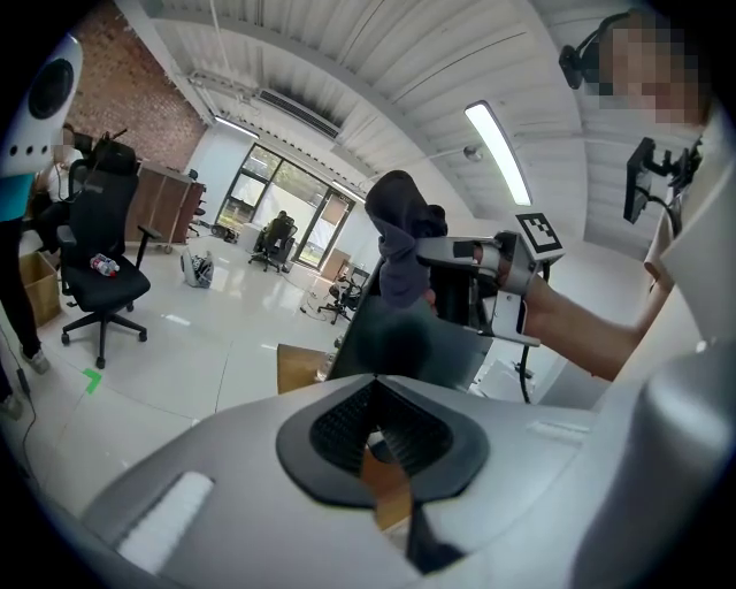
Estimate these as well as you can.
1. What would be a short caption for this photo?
Wrist camera view of a busy workspace
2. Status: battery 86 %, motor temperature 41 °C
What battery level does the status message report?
The battery level is reported as 86 %.
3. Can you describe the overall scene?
A fisheye camera looks past a pale gripper with dark jaws into a bright indoor workspace. The room has a glossy white floor, office chairs, a brick wall and large windows at the back. A person's arm reaches in from the right with a device attached, and someone else stands at the left edge.
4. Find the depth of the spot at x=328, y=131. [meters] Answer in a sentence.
The spot at x=328, y=131 has a depth from the camera of 2.01 meters.
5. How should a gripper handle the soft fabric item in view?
Pinch a fold and lift gently
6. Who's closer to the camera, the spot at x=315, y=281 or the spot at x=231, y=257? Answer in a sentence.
The spot at x=315, y=281 and the spot at x=231, y=257 differ in depth, and the closer of them is the spot at x=231, y=257.
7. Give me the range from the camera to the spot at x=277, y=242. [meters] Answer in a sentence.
In this image, the depth of the spot at x=277, y=242 is roughly 2.99 meters.
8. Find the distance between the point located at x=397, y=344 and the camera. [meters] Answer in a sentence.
The distance from the camera to the point located at x=397, y=344 is 0.27 meters.
